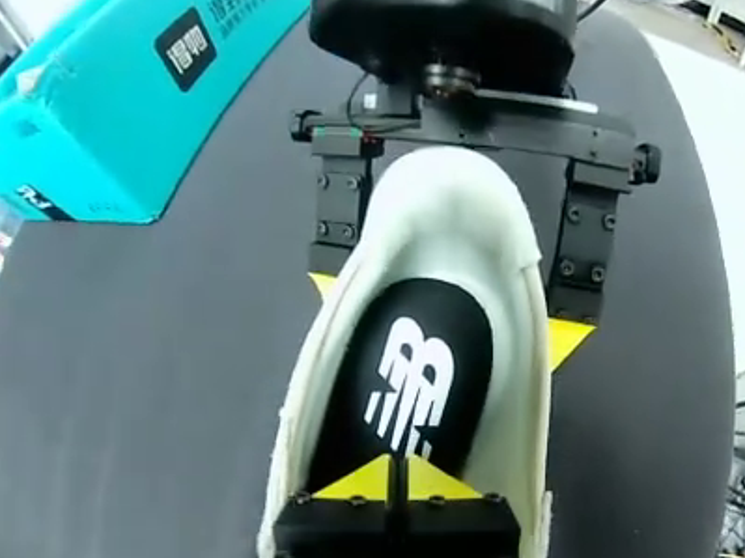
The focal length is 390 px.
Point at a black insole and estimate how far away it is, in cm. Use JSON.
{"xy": [415, 372], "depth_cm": 13.2}
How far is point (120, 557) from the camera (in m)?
0.169
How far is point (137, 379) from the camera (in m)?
0.213
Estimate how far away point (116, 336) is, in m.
0.228
